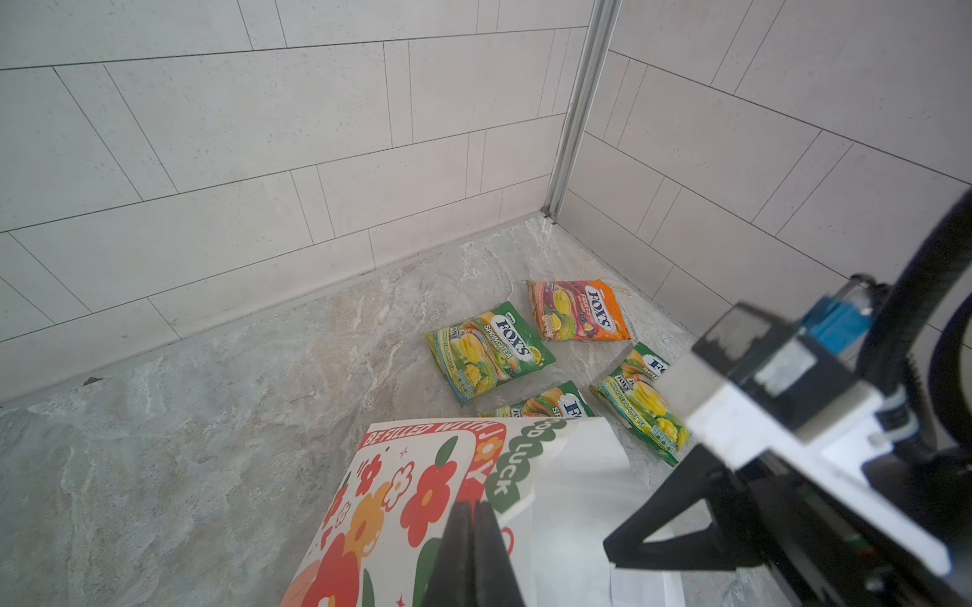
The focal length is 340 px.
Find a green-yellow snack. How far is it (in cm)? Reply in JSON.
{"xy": [487, 350], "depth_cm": 51.1}
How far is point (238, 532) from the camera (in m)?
0.375
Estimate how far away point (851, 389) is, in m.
0.104
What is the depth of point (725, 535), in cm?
18.0
